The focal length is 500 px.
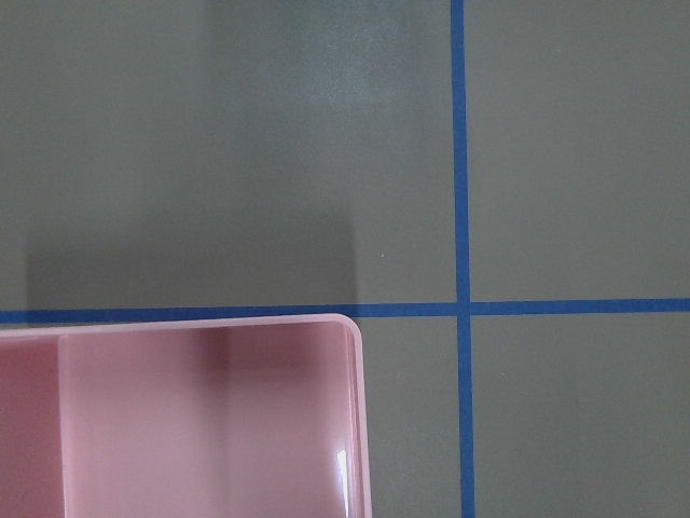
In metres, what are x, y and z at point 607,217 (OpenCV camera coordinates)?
(0.198, -0.030, 0.378)

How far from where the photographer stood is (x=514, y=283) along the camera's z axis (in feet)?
1.243

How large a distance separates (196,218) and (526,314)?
0.863 ft

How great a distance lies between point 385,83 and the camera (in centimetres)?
38.5

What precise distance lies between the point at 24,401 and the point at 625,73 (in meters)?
0.504

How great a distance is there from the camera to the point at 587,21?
383mm

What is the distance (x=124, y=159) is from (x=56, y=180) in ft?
0.185

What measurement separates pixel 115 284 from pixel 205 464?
0.154m

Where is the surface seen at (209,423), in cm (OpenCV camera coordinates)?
(-10.4, 12.6, 37.9)

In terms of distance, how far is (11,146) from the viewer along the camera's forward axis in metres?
0.392

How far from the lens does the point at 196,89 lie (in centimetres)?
38.9

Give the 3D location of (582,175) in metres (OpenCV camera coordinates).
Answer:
(0.180, -0.062, 0.380)

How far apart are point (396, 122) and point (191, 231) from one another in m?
0.179

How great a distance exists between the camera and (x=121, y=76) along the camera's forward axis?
0.390m

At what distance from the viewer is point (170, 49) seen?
1.280ft

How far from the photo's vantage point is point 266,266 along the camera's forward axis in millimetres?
384

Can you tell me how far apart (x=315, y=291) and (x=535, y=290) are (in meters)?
0.167

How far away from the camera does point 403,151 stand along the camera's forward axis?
0.383 m
